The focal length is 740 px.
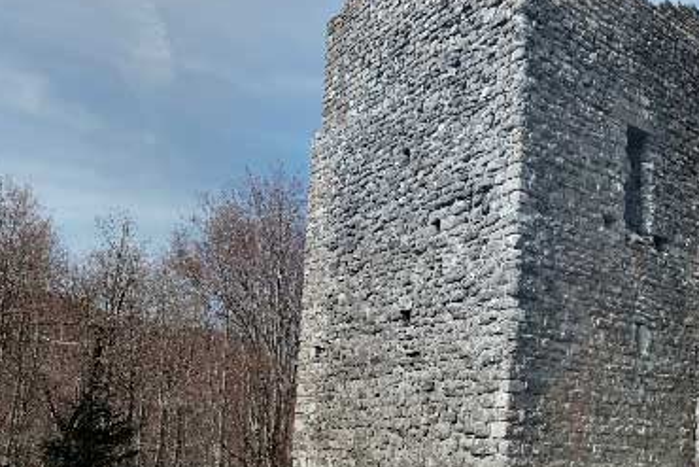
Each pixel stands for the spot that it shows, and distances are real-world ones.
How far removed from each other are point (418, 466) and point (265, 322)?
1799 cm

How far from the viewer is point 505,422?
29.6 feet

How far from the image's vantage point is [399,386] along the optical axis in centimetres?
1094

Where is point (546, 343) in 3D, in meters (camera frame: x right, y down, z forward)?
(2.65, 1.46, 9.55)

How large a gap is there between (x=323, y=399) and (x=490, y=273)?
4.78 meters

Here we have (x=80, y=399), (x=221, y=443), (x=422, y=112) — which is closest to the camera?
(x=422, y=112)

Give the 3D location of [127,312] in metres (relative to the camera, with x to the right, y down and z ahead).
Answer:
(-7.48, 2.91, 27.58)

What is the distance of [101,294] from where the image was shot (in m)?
28.0

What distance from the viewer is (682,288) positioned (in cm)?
1142

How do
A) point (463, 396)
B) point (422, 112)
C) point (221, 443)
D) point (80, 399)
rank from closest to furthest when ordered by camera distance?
point (463, 396), point (422, 112), point (80, 399), point (221, 443)

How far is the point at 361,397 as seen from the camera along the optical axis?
1168 centimetres

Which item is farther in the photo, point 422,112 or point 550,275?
point 422,112

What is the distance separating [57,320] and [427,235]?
18743 millimetres

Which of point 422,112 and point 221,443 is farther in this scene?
point 221,443

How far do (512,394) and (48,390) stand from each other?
829 inches

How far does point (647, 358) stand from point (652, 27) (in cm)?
555

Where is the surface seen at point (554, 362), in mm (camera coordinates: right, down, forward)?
(2775, 1725, 9581)

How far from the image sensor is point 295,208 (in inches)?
1131

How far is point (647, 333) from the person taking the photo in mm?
10737

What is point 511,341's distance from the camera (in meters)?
9.24

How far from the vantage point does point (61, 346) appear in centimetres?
2705

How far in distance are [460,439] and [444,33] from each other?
20.3ft

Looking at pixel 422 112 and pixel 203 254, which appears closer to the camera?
pixel 422 112
